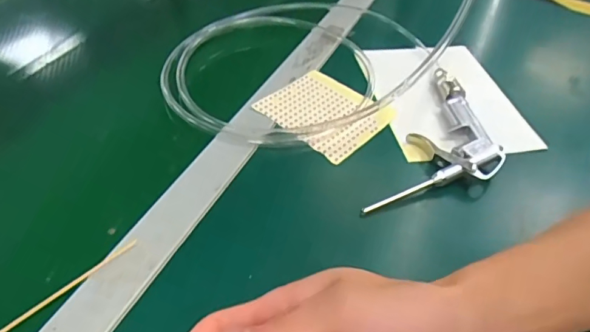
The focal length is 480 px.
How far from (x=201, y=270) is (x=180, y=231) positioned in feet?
0.11

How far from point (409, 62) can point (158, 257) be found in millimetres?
381

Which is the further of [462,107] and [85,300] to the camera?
[462,107]

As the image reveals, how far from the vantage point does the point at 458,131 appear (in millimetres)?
465

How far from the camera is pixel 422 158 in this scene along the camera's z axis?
1.481 feet

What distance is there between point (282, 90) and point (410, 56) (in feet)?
0.58

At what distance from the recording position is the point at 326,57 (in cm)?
56.9

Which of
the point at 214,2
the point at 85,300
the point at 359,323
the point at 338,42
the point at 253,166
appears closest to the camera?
the point at 359,323

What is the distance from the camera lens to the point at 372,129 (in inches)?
18.76

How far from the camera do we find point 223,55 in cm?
62.3

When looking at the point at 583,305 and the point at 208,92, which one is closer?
the point at 583,305

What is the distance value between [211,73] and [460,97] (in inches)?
12.75

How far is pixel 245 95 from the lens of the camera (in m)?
0.68

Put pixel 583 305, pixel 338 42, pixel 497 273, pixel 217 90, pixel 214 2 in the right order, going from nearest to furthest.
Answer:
pixel 497 273
pixel 583 305
pixel 338 42
pixel 217 90
pixel 214 2

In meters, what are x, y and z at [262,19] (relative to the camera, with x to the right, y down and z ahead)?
(-0.041, -0.182, 0.598)

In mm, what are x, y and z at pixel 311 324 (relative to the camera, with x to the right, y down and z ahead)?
(8, 73, 220)

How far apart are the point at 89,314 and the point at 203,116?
21.2cm

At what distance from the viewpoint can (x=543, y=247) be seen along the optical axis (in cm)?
29.1

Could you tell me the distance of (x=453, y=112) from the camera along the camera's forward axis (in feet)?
1.58

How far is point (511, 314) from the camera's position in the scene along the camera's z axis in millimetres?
257

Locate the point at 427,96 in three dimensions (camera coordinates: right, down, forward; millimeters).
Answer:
(145, -75, 525)

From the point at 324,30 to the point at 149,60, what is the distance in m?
0.37

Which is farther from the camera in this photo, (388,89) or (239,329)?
(388,89)
